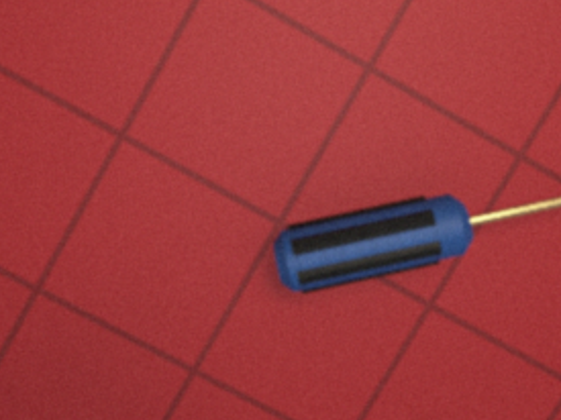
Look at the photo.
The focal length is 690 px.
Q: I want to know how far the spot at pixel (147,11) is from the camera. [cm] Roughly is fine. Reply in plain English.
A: Depth: 19 cm.
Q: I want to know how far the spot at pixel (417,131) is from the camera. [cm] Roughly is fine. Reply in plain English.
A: Depth: 20 cm.
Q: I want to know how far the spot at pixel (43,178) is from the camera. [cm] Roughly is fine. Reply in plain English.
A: Depth: 20 cm.
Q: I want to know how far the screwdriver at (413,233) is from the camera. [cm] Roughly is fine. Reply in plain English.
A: Depth: 19 cm.
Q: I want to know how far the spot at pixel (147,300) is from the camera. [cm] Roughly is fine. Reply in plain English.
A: Depth: 21 cm.
